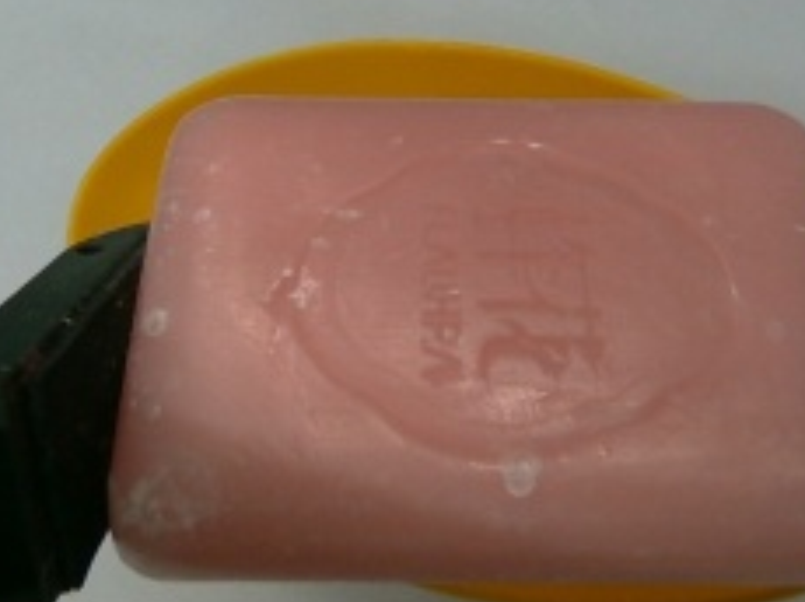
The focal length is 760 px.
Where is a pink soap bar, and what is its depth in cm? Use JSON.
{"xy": [502, 358], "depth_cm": 7.2}
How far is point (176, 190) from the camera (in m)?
0.082
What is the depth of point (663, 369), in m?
0.072
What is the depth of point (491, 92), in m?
0.121
